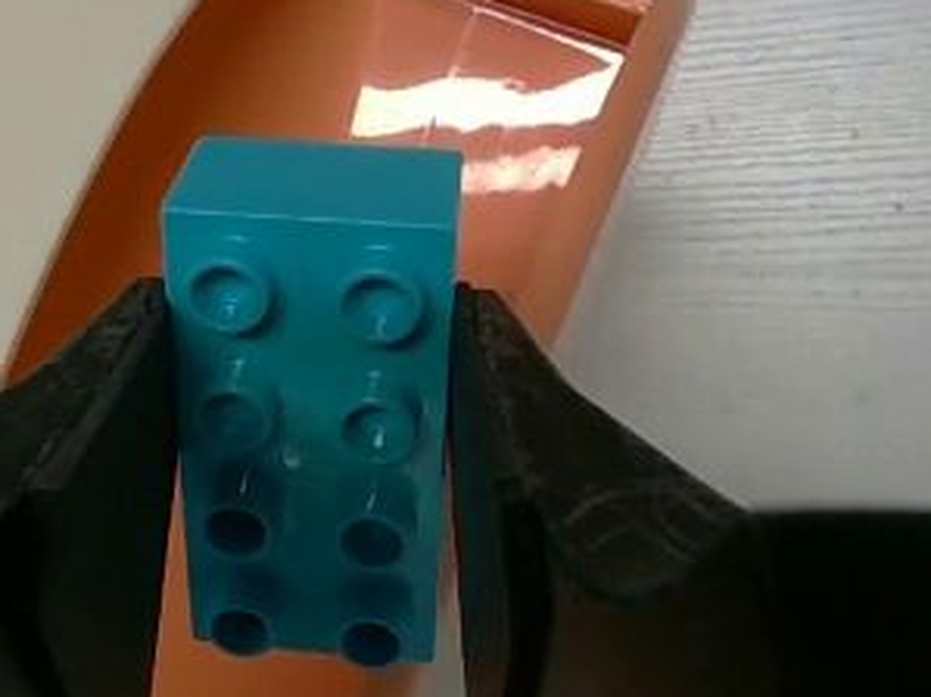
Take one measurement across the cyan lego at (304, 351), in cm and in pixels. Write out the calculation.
True span ≈ 6.3 cm
Edge pixels: (289, 647), (315, 144)
Span in pixels = √((315 − 289)² + (647 − 144)²) = 504 px
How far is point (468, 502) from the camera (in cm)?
11.8
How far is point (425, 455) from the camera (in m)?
0.142
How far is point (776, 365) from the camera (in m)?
0.404
